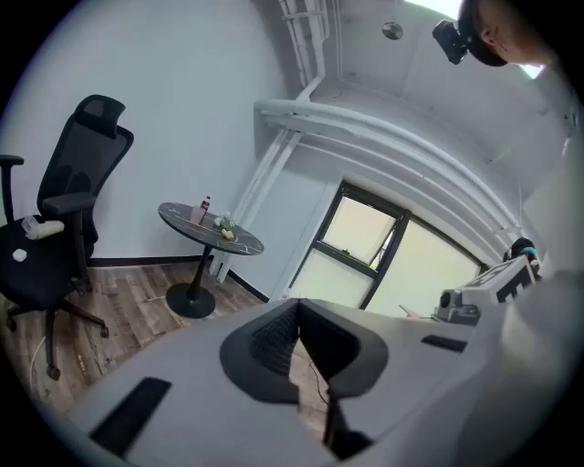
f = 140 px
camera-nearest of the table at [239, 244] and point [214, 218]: The table at [239, 244].
